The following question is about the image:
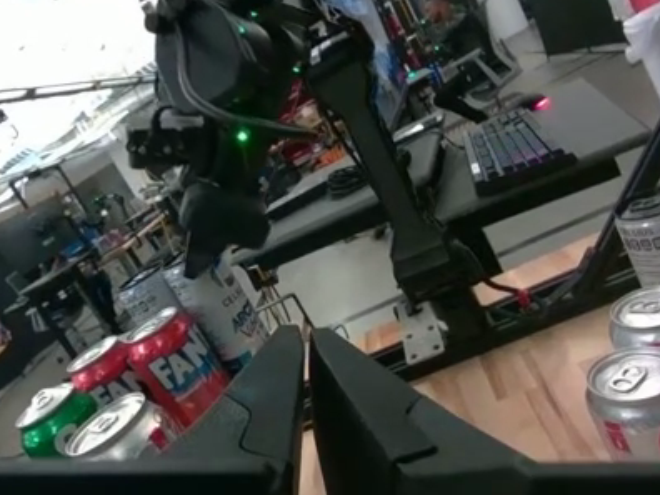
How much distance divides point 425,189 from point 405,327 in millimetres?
333

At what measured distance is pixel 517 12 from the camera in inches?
204.23

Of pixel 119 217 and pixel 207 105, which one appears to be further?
pixel 119 217

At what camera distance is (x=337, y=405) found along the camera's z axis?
81 mm

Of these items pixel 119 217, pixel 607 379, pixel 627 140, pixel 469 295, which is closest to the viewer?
pixel 607 379

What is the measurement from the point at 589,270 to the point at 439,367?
202 millimetres

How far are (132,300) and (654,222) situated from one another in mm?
453

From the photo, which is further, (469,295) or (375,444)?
(469,295)

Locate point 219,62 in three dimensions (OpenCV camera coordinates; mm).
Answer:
(-68, -112, 323)

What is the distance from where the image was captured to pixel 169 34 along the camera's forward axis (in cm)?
32.7

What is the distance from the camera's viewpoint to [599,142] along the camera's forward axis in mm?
927

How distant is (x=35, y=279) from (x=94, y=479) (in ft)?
14.666

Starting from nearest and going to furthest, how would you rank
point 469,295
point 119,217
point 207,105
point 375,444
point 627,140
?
point 375,444
point 207,105
point 469,295
point 627,140
point 119,217

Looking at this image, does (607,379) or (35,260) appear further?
(35,260)

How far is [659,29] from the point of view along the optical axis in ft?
10.028

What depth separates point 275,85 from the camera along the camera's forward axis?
0.392 metres

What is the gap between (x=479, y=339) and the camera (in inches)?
26.80

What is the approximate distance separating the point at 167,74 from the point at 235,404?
12.09 inches

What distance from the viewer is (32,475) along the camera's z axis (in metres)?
0.032

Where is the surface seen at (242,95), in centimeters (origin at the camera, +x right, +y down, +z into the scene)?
(-5.7, -9.8, 34.6)

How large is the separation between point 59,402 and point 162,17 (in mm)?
290

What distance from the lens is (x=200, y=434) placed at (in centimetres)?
6.1

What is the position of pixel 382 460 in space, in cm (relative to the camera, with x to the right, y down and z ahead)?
(0.6, 2.4, 6.3)
